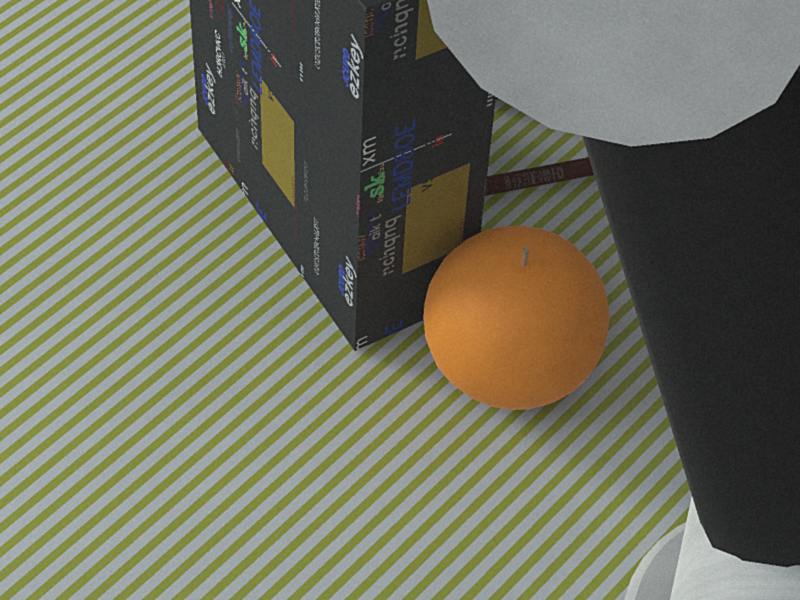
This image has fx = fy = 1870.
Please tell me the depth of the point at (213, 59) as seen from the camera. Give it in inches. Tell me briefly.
It's roughly 34.1 in from the lens.

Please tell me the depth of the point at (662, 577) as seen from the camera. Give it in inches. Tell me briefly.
It's roughly 29.4 in from the lens.

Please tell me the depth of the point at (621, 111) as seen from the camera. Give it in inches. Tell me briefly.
It's roughly 18.3 in from the lens.

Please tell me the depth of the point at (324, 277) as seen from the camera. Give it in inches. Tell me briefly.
It's roughly 33.4 in from the lens.

